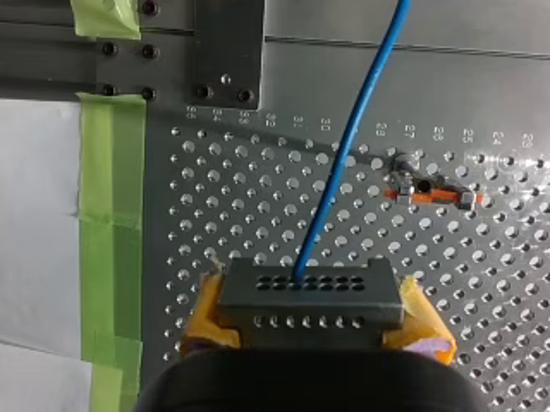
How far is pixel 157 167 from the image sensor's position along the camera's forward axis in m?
0.398

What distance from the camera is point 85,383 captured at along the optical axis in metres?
0.438

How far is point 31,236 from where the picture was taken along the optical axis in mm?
425

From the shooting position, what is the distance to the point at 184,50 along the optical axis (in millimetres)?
380

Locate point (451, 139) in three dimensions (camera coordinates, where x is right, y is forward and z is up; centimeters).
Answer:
(12.4, 35.9, 4.7)

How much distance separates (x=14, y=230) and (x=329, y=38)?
0.288 metres

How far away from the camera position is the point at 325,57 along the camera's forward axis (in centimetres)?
36.5

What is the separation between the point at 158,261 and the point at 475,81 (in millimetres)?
268

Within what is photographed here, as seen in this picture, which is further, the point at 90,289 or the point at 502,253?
the point at 90,289

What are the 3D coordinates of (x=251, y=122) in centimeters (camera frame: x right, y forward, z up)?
(-1.7, 38.1, 6.1)

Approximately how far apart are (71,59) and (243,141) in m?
0.145

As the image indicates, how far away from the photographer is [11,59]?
1.352ft

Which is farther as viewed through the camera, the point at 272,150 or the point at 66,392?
the point at 66,392

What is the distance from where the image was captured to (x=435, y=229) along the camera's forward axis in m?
0.370

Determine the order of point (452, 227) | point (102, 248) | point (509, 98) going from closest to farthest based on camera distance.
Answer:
point (509, 98) → point (452, 227) → point (102, 248)

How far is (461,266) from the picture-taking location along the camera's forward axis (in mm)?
375

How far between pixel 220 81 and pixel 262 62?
32 mm

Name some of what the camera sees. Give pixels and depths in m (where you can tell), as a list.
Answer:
- connector (310,290)
- orange-tipped clip (432,198): 0.211 m
- blue cable (339,162)
